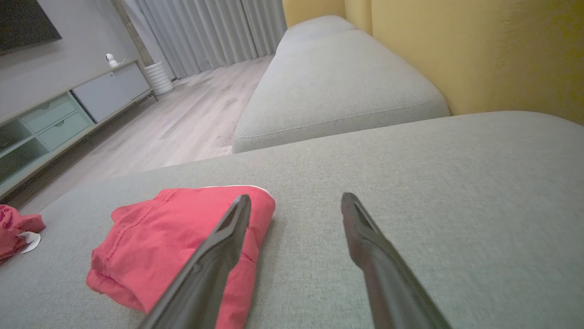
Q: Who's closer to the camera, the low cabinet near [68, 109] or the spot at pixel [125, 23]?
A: the low cabinet near [68, 109]
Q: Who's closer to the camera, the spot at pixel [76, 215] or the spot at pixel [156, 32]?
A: the spot at pixel [76, 215]
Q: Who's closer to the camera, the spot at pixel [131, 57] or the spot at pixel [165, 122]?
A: the spot at pixel [165, 122]
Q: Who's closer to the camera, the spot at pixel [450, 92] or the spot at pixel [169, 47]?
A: the spot at pixel [450, 92]
